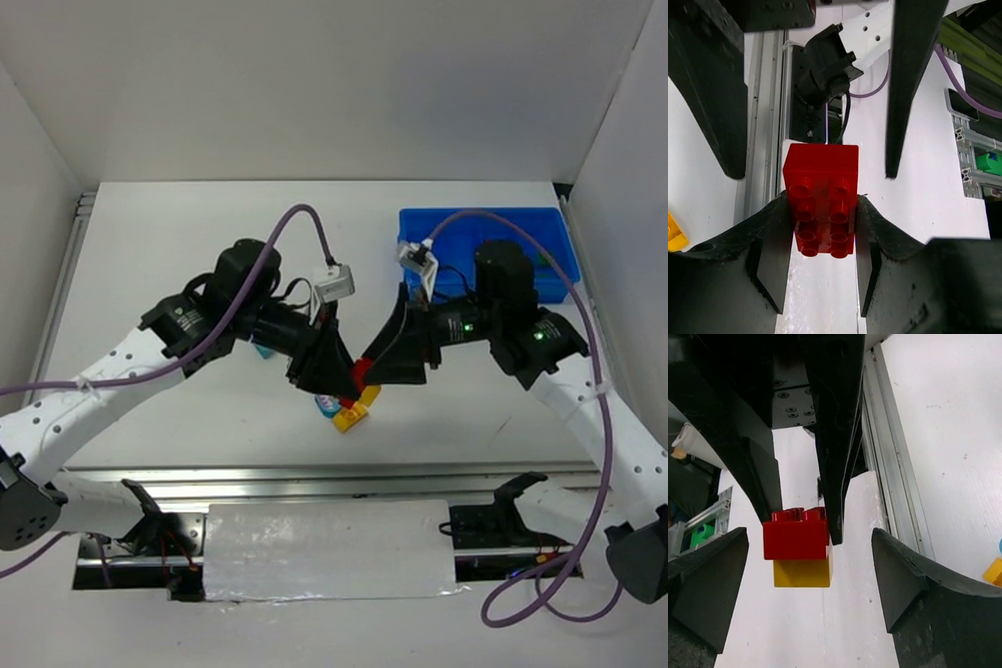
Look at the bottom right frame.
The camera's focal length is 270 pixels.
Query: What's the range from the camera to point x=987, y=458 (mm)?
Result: 410 mm
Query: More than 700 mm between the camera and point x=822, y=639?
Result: no
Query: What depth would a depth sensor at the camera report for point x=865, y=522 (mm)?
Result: 498 mm
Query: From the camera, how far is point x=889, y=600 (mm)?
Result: 115 mm
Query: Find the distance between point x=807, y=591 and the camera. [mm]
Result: 536 mm
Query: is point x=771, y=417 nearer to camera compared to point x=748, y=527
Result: yes
